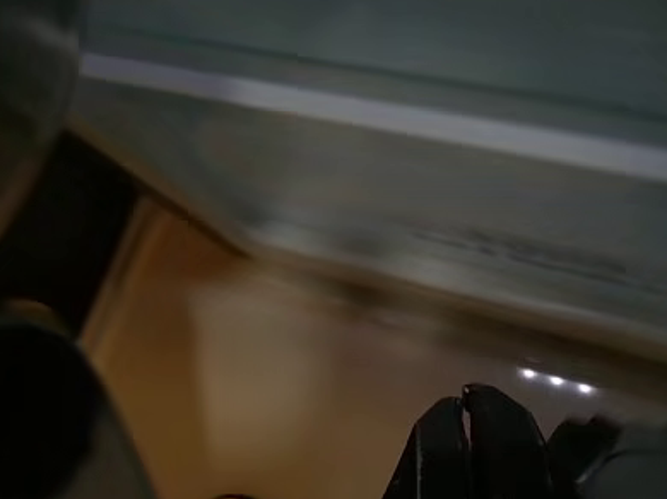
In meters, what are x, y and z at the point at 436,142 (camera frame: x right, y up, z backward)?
(0.045, 0.046, -0.302)

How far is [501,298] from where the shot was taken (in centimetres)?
50.5

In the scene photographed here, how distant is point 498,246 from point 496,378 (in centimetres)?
18.3

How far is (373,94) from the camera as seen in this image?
312mm

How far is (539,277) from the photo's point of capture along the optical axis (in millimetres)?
463

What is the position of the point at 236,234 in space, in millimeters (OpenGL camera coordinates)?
(-77, 11, -579)

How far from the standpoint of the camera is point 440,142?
30.0 centimetres

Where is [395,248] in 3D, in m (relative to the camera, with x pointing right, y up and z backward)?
(0.047, 0.000, -0.513)

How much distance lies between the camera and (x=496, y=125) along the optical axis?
289 millimetres

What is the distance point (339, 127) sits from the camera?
321mm

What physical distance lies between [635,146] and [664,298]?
0.623ft

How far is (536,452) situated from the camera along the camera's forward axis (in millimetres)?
79

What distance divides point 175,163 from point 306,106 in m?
0.17

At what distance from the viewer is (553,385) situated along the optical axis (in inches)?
21.97

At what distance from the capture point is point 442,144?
302mm
